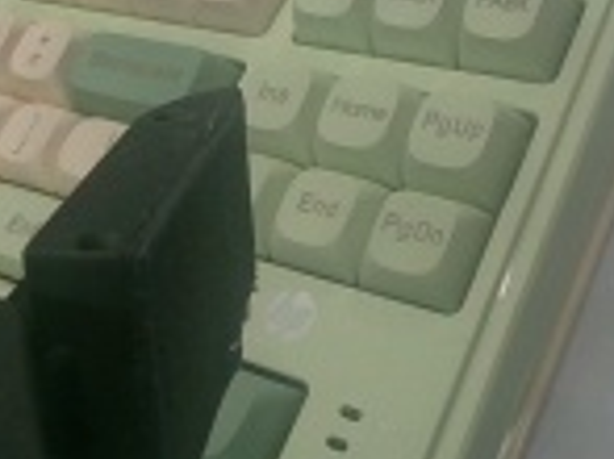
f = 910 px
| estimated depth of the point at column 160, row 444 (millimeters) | 79 |
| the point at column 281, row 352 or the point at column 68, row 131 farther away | point at column 68, row 131 |
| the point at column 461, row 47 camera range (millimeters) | 163 |
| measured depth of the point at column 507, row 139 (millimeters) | 150 |
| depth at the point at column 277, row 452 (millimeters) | 144 |
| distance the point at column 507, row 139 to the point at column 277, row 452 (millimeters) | 62 |
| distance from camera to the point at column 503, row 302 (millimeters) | 143 |
